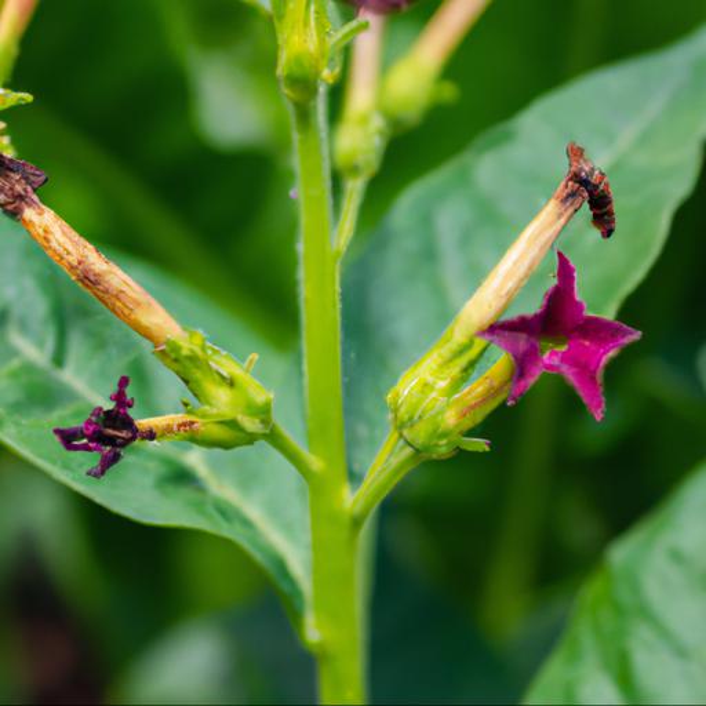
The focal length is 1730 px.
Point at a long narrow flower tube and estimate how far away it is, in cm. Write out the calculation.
Position in the image: (495, 298)
Edges: (396, 428), (597, 168)
Apparent size = √((597 − 396)² + (428 − 168)²) = 329 px
Real size ≈ 4.4 cm
Depth = focal length × real size ÷ apparent size = 1730 × 4.4 ÷ 329 = 23.1 cm
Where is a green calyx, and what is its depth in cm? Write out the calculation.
Position in the image: (447, 399)
Edges: (406, 440), (503, 356)
Apparent size = √((503 − 406)² + (440 − 356)²) = 128 px
Real size ≈ 1.7 cm
Depth = focal length × real size ÷ apparent size = 1730 × 1.7 ÷ 128 = 23.0 cm
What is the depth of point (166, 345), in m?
0.230
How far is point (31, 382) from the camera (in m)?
0.278
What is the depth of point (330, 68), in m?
0.241
